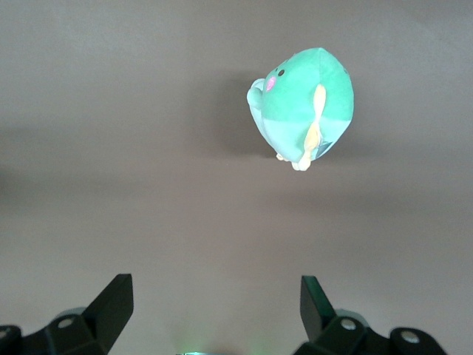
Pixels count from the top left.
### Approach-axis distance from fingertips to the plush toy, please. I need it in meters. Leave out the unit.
0.142

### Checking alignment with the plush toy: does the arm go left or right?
right

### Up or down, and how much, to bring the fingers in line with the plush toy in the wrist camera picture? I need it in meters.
up: 0.117

